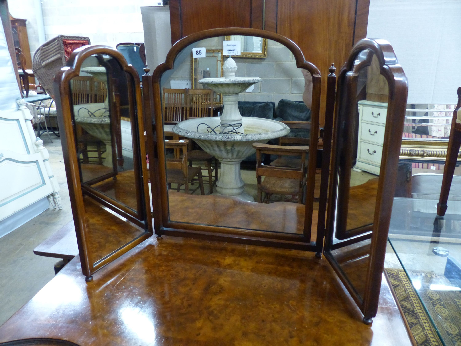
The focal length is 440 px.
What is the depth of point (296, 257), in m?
1.03
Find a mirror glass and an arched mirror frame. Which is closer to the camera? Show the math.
Mirror glass: pixel (359, 166), depth ~ 88.1 cm
Arched mirror frame: pixel (384, 175), depth ~ 75.0 cm
Comparison: 75.0 < 88.1
Closer to the camera: arched mirror frame
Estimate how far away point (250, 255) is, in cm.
103.3
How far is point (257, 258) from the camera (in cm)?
102.2
